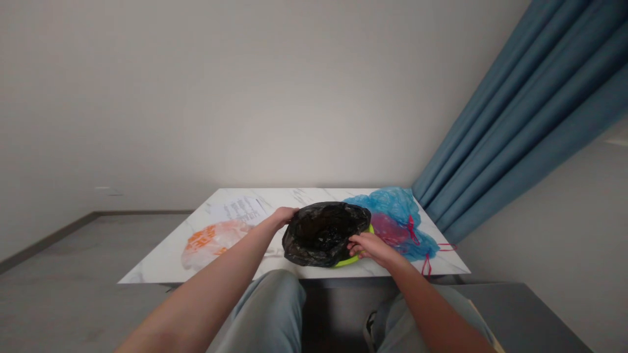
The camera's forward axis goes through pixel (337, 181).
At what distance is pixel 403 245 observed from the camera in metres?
0.540

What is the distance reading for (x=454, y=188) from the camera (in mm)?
678

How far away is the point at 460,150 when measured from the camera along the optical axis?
0.614m

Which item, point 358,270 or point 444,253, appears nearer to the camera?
point 358,270

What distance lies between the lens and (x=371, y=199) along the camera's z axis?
82.5 centimetres

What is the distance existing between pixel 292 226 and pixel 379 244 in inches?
11.11

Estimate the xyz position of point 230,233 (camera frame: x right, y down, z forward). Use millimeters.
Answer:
(-377, 243, 545)

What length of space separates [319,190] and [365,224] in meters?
0.564

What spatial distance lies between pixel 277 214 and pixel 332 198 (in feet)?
1.560

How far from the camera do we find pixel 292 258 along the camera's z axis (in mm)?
396

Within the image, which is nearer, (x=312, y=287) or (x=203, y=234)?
(x=203, y=234)

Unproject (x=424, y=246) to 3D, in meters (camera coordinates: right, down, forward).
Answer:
(0.332, 0.329, 0.590)

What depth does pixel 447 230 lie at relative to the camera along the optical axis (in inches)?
28.93

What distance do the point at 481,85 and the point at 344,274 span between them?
99.1 cm

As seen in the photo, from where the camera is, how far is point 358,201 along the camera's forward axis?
79.9cm

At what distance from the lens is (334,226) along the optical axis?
65.2 centimetres

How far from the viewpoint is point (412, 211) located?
0.758 m

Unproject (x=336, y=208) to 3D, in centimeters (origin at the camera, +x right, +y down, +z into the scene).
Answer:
(-0.4, 13.2, 56.9)

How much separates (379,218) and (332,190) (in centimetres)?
42.1

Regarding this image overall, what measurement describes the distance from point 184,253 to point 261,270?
26.1 centimetres

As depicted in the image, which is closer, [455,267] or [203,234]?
[203,234]
